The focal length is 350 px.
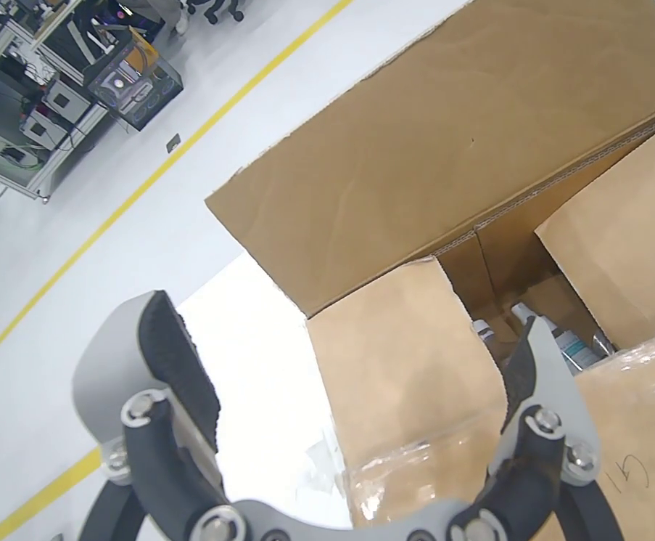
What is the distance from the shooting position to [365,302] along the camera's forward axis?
0.270 m

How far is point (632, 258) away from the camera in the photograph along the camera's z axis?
0.698 ft

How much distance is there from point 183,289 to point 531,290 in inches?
61.97

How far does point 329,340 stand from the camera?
27.4 centimetres

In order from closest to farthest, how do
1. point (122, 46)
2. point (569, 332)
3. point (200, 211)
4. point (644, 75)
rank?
1. point (644, 75)
2. point (569, 332)
3. point (200, 211)
4. point (122, 46)

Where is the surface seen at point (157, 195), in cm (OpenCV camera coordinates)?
(-98.2, -43.1, 209.5)

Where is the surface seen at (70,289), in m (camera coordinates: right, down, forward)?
(-1.599, 0.116, 2.201)

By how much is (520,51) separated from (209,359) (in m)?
0.544

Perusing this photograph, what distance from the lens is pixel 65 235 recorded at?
2.527 meters

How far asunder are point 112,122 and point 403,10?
2359 mm

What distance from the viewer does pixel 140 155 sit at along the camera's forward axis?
94.94 inches

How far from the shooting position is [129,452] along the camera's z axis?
0.069 metres

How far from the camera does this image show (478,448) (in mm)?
185

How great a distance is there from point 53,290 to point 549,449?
291.5cm

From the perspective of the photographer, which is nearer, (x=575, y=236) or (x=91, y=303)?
(x=575, y=236)

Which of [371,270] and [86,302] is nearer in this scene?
[371,270]

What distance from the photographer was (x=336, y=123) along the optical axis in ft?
0.755

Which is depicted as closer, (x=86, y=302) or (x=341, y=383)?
(x=341, y=383)

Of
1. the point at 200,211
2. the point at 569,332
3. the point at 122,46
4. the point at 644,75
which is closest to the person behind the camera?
the point at 644,75

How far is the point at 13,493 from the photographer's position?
5.653 ft

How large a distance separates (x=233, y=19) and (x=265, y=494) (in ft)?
9.764

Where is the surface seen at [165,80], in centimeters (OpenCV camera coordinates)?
(-107.4, -125.6, 242.5)

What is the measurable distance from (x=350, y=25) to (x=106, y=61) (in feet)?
5.128
